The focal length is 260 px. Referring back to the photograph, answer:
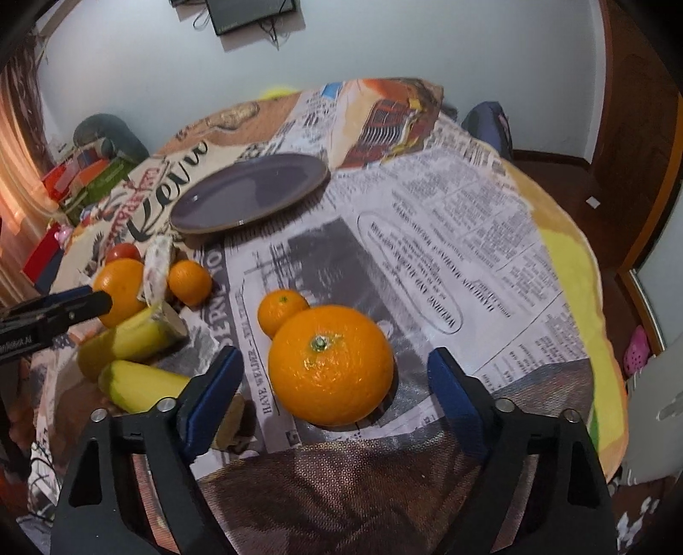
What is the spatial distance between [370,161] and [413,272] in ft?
0.589

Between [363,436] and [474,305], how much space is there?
0.337 feet

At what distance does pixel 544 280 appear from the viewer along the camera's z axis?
0.148 metres

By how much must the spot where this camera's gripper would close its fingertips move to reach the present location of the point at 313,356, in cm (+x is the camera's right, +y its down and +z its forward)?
(-1.0, -0.4, -1.5)

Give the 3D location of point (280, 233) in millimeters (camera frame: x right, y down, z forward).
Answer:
(-48, -45, 233)

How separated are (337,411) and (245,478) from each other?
0.068 meters

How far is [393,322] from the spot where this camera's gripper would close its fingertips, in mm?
46

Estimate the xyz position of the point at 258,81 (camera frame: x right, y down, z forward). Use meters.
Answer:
(-0.371, -0.999, 0.990)

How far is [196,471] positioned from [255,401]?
0.060 m

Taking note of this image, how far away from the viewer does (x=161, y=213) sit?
32.3 cm

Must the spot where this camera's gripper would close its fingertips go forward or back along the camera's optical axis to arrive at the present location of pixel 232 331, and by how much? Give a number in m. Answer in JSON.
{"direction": "forward", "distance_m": 0.044}

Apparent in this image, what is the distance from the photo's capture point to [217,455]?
116 millimetres

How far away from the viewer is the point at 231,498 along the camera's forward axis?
0.311 ft

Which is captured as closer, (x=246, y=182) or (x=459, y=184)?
(x=459, y=184)

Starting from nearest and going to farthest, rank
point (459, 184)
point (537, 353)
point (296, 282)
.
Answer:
point (537, 353) < point (296, 282) < point (459, 184)

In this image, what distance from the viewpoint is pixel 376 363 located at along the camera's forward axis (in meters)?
0.114

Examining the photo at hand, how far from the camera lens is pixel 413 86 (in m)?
0.426

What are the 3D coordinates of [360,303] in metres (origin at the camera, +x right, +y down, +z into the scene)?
(0.017, 0.014, 0.171)

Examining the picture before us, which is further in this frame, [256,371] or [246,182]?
[246,182]

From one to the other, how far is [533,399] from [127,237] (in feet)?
1.563

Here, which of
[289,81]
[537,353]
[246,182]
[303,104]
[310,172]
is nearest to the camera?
[537,353]

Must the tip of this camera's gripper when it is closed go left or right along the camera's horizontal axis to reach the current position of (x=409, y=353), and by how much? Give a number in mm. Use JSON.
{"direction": "right", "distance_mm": 42}

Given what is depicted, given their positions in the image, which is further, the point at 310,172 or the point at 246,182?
the point at 246,182

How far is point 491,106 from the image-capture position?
2.974 feet

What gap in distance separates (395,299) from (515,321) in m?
0.081

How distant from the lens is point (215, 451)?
0.118 meters

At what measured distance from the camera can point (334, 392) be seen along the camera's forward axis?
0.351ft
